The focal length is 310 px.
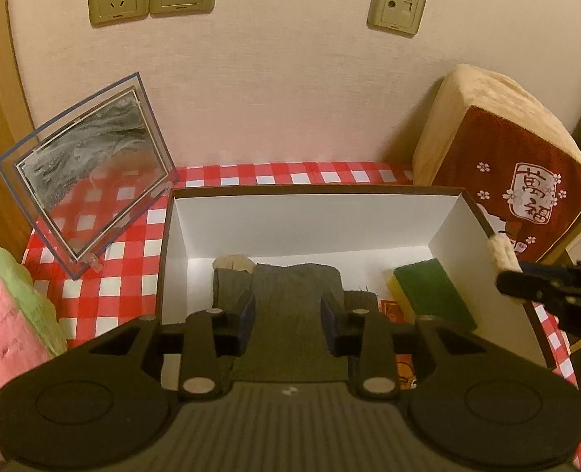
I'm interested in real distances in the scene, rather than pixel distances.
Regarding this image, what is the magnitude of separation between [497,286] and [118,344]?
22.0cm

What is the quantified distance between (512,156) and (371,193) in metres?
0.18

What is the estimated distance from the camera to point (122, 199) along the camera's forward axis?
0.36m

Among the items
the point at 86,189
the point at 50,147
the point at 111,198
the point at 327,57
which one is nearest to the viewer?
the point at 50,147

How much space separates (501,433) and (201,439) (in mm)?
56

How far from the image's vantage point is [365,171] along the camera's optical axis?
521mm

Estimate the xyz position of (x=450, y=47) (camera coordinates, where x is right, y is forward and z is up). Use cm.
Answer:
(26.6, 38.6, 30.7)

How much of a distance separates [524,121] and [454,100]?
98mm

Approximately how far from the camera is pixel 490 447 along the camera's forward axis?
36mm

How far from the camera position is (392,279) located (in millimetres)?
360

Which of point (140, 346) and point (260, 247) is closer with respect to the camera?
point (140, 346)

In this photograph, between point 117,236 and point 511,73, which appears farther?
point 511,73

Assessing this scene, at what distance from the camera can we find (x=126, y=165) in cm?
35.2

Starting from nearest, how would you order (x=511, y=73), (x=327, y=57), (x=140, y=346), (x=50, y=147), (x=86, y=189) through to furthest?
(x=140, y=346)
(x=50, y=147)
(x=86, y=189)
(x=327, y=57)
(x=511, y=73)

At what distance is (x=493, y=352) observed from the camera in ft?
0.21

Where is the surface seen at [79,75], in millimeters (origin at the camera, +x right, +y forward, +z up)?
(-301, 316, 225)

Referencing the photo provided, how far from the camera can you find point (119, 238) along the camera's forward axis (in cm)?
36.7

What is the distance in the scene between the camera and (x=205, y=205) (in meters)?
0.30

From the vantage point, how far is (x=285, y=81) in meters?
0.41

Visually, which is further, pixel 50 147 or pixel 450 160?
pixel 450 160

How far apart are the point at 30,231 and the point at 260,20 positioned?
17.76 inches

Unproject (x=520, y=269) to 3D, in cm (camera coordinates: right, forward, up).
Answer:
(16.4, 17.3, -2.6)

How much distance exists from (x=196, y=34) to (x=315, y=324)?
38.2 centimetres
